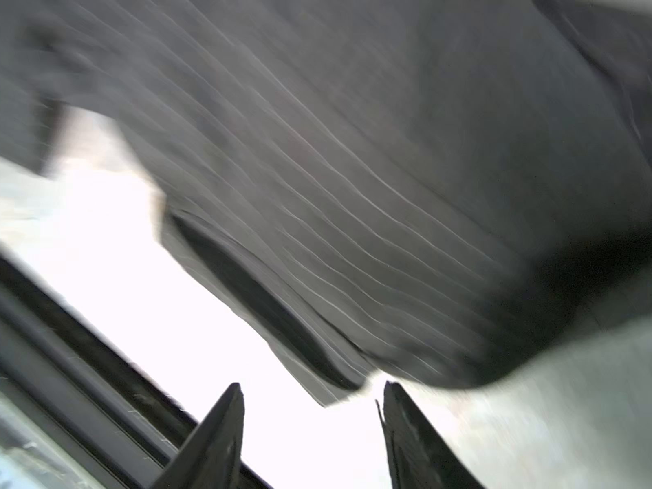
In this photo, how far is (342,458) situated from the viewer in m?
0.205

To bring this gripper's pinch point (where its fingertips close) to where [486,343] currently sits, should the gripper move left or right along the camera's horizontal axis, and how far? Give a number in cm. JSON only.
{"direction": "right", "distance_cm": 12.0}

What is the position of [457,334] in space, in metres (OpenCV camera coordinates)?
(0.092, 0.060, 0.202)

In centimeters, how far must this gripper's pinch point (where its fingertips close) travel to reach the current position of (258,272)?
11.0

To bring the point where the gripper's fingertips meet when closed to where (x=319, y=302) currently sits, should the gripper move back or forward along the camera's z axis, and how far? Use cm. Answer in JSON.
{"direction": "forward", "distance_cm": 10.1}

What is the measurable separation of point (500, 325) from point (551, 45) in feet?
0.579

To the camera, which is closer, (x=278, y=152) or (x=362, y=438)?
(x=278, y=152)

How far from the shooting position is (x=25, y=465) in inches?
7.52

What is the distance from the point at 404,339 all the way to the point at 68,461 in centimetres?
26.1

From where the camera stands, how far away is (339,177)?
18.8cm

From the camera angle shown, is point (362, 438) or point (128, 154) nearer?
point (128, 154)

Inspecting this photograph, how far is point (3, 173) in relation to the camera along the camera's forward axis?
0.179 m

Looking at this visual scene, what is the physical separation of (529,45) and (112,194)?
29.5 cm

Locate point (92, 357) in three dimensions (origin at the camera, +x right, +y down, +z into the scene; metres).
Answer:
(-0.172, 0.078, 0.191)

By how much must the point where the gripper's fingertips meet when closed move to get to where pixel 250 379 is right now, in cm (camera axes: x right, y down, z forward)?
(-4.9, 4.3, 10.3)

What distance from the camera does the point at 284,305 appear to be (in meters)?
0.195

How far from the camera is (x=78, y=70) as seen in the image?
0.176m

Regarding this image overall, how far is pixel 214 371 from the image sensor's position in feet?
0.644

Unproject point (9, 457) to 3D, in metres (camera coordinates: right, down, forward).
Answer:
(-0.234, 0.147, 0.190)

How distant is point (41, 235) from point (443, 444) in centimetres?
26.4

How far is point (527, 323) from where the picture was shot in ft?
0.663

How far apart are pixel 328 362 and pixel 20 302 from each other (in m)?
0.226

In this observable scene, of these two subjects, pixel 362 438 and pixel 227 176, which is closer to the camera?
pixel 227 176

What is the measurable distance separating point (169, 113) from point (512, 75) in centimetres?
22.9

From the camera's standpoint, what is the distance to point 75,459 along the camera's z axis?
193 mm
